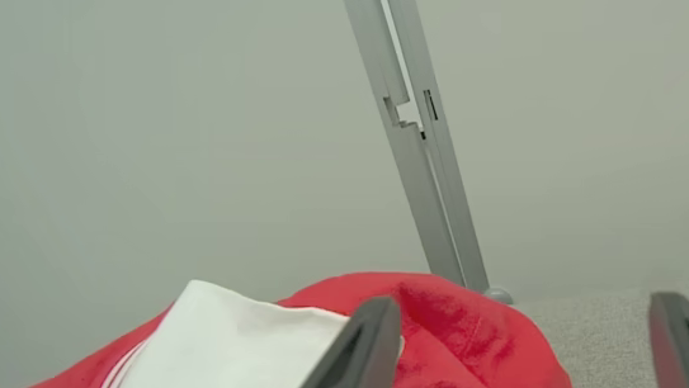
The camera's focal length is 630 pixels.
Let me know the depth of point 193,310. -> 26.7 cm
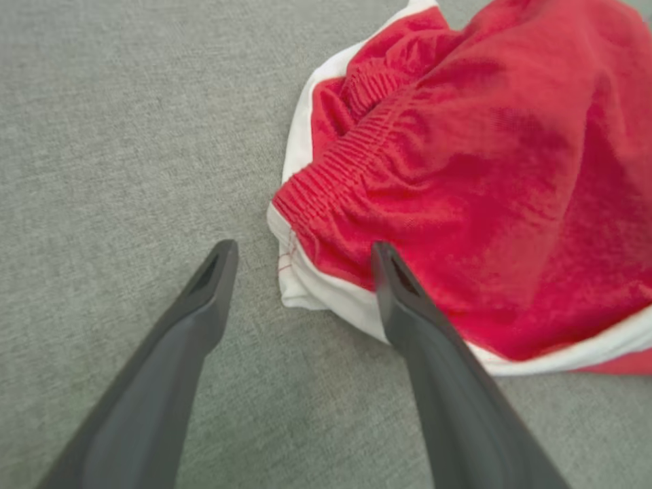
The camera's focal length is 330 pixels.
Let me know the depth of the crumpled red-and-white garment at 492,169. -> 10.3 cm
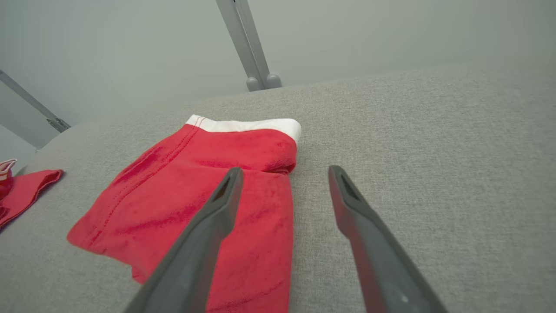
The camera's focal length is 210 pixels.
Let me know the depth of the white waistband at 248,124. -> 20.0 cm
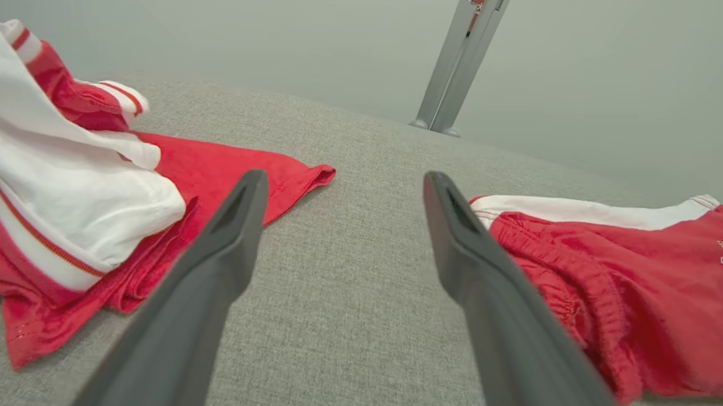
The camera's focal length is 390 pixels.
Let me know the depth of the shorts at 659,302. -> 21.2 cm
